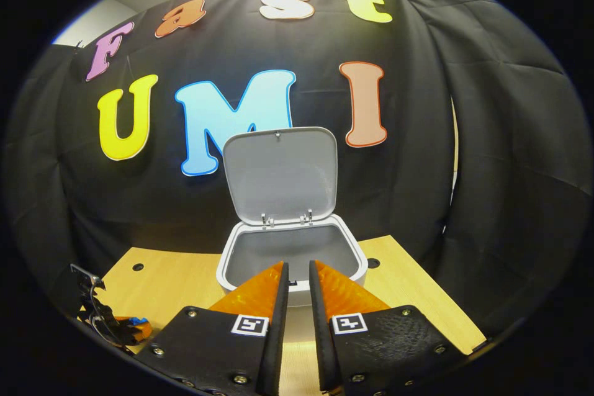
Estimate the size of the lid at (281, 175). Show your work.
Real size: about 19.2 cm
Edges: (227, 181), (337, 170)
Apparent size = sqrt((337 - 227)^2 + (181 - 170)^2) = 111 px
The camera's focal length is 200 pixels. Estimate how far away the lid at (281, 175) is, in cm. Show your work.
Distance = focal length * real size / apparent size = 200 * 19.2 / 111 = 34.6 cm
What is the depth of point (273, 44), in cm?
44.6
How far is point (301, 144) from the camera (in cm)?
31.1
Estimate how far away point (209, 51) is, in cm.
43.1
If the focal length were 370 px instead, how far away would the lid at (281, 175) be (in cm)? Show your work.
Distance = focal length * real size / apparent size = 370 * 19.2 / 111 = 64.0 cm
